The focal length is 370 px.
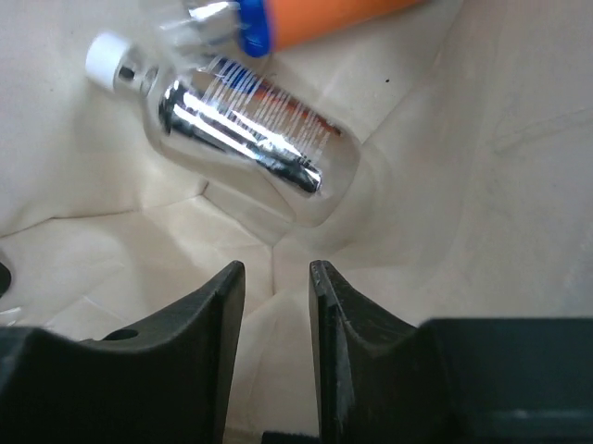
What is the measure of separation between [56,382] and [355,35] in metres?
0.276

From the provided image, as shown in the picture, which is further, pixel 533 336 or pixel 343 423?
pixel 343 423

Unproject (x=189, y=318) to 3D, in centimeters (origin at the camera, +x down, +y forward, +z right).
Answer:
(2.1, 8.3, -2.4)

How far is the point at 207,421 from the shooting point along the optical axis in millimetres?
86

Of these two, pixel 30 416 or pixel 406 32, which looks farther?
pixel 406 32

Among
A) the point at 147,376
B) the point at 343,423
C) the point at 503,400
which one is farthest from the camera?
the point at 343,423

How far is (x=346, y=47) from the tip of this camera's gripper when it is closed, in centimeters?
18.7

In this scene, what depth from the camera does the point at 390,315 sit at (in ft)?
0.288

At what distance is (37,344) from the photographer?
1.28 inches

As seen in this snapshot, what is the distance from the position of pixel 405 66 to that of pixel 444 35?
33mm

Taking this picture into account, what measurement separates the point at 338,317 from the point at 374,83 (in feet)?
0.726

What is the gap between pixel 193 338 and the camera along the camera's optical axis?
74 mm

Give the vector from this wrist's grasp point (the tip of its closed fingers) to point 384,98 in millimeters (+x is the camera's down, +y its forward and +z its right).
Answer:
(-110, 118, 73)

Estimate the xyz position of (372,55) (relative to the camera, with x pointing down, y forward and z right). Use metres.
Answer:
(-0.122, 0.259, 0.054)

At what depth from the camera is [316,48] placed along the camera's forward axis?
262 mm

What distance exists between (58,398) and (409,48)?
0.283 metres

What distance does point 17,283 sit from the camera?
0.206 meters

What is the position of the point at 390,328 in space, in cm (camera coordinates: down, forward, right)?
(2.2, 7.7, 2.0)

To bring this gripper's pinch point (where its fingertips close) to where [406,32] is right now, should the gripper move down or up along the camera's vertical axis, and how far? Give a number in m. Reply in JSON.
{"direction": "up", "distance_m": 0.152}

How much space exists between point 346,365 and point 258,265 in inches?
8.66

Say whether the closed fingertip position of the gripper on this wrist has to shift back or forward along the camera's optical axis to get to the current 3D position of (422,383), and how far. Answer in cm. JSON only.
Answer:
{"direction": "back", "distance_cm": 10.6}

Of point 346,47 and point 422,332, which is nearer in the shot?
point 422,332

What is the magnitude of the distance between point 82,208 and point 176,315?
0.536 ft

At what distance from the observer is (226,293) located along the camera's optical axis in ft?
0.359

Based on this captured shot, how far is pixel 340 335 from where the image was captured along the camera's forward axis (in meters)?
0.083

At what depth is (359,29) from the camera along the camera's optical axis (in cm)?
25.7

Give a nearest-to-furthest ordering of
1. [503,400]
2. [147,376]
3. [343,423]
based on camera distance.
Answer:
[503,400], [147,376], [343,423]
